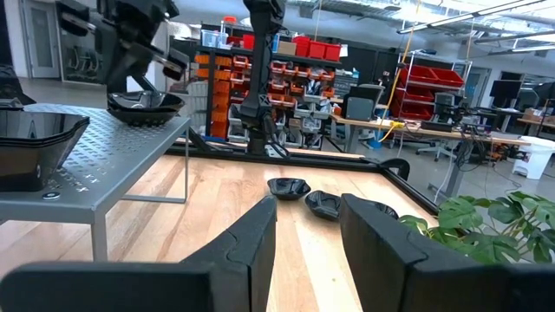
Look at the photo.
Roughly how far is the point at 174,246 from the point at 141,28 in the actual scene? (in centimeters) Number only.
32.7

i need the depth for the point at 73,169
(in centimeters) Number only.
22.0

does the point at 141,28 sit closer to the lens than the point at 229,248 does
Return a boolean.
False

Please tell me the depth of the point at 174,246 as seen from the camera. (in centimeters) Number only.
38.8

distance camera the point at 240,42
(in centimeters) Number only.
260.9

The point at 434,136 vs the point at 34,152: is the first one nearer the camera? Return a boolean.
False

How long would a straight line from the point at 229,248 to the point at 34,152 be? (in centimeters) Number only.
16.4

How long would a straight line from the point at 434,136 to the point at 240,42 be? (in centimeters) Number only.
192.6

